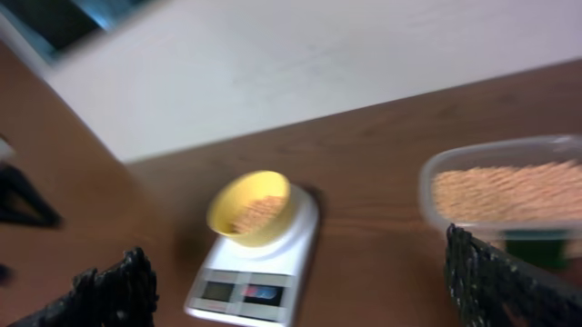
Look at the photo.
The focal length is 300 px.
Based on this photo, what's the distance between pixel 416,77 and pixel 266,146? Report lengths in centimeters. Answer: Somewhere around 36 centimeters.
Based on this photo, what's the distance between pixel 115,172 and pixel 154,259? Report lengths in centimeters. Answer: Somewhere around 63 centimeters.
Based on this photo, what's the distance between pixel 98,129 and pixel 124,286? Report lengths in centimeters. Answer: Somewhere around 110 centimeters.
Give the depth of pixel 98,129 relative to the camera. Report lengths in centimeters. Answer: The camera is 99 centimeters from pixel 98,129.
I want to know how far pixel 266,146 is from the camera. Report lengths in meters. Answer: I'd say 0.71 meters.
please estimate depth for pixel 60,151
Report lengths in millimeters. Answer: That's 926 millimeters.
